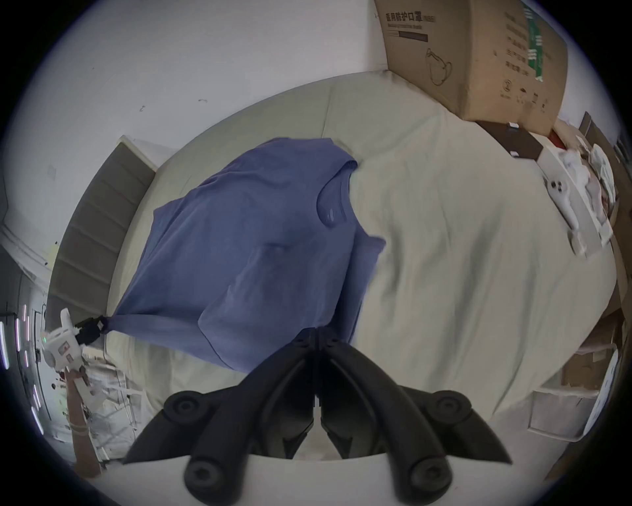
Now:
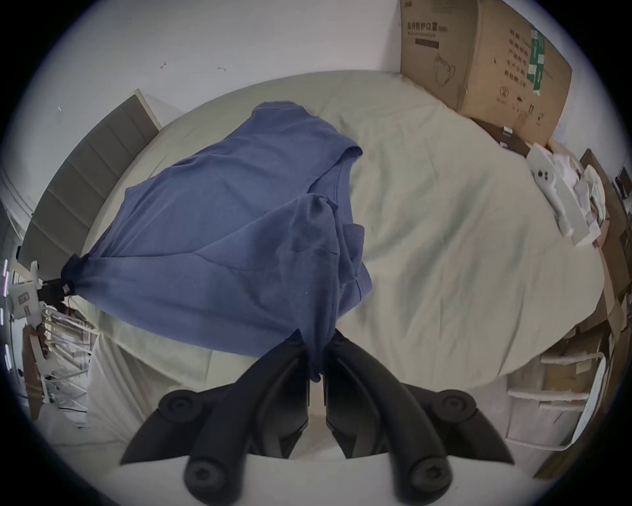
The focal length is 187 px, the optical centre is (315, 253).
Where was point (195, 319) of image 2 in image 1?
hidden
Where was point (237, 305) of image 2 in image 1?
hidden
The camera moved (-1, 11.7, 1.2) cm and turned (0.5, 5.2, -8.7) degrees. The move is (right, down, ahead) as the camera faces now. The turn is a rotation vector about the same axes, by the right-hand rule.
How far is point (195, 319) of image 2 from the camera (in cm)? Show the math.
Match in image 1: hidden, so can't triangulate
Depth ≈ 16.9 cm
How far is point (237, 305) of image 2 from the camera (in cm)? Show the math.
Match in image 1: hidden, so can't triangulate
Depth ≈ 17.1 cm
